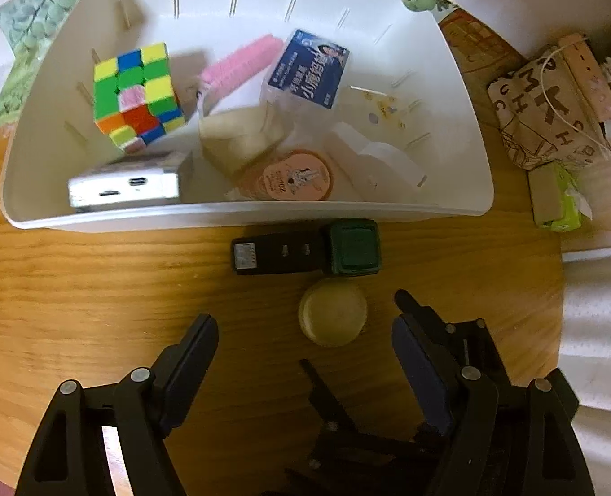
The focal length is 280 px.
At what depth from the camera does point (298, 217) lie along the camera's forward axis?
15.8cm

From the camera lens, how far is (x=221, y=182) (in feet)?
0.620

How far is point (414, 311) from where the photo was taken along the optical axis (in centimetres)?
17.6

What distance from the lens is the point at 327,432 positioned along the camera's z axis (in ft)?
0.450

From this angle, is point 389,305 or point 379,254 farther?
point 389,305

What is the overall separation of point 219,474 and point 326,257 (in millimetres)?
208

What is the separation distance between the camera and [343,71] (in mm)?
195

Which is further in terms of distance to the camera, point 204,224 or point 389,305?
point 389,305

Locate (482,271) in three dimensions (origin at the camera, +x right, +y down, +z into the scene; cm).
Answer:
(20.5, 2.8, 27.2)

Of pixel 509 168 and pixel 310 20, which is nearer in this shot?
pixel 310 20

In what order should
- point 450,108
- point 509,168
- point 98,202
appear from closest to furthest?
point 98,202 → point 450,108 → point 509,168

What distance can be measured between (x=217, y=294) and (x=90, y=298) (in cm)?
10.1

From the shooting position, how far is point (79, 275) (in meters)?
0.155

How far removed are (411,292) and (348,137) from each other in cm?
14.6

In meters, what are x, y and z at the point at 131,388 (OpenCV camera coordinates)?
(-0.051, 0.042, 0.062)

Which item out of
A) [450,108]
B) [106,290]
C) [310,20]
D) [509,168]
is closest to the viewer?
[106,290]

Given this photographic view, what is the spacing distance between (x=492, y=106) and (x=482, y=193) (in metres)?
0.286

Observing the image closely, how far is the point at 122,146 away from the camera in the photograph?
0.156m

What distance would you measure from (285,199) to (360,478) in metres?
0.190

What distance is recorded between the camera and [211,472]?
166 mm

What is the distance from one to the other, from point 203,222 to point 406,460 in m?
0.194

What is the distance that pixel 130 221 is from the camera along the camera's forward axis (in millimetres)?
121

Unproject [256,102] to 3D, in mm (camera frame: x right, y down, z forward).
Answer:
(-41, -120, 204)
